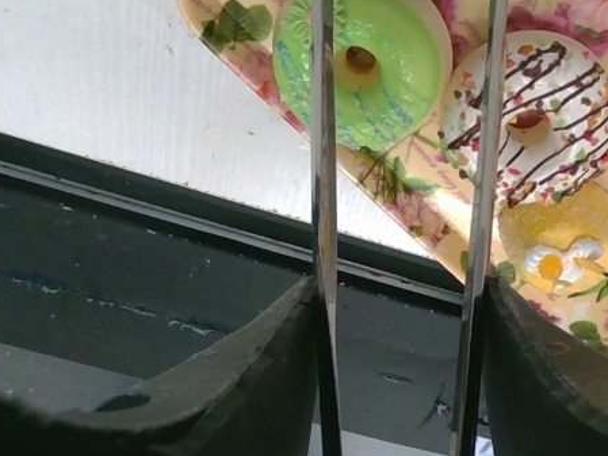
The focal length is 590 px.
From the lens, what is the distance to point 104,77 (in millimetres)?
277

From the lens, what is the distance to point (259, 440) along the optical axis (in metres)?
0.086

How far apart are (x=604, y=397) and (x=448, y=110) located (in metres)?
0.163

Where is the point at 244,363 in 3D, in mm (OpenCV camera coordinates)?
(-9, 21, 92)

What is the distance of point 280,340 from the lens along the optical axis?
0.102 m

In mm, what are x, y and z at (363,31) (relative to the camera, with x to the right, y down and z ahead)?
(21, -69, 203)

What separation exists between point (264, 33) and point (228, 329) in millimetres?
190

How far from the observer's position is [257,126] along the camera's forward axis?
0.902 feet

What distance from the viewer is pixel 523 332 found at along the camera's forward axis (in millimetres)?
99

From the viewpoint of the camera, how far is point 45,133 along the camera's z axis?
302 mm

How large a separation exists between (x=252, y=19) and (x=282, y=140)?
0.188ft

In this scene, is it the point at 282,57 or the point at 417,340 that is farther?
the point at 417,340

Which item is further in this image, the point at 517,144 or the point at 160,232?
the point at 160,232

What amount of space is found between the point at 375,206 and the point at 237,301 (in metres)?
0.110

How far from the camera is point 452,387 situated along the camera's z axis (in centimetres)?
36.1

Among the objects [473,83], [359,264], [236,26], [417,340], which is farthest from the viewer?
[417,340]

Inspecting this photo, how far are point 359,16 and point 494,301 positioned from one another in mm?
121

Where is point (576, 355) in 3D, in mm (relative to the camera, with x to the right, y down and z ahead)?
(43, 20, 87)

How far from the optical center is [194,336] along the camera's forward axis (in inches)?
14.79

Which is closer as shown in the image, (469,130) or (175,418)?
(175,418)

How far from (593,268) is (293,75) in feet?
0.486

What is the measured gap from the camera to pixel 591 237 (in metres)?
0.234

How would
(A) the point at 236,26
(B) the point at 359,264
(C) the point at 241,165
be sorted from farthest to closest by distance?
(B) the point at 359,264
(C) the point at 241,165
(A) the point at 236,26
